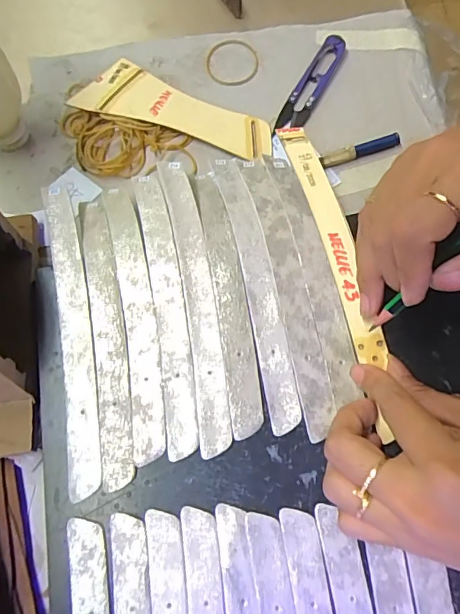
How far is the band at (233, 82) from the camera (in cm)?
38.2
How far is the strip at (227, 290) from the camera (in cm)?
29.2
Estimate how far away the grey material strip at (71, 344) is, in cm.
27.2
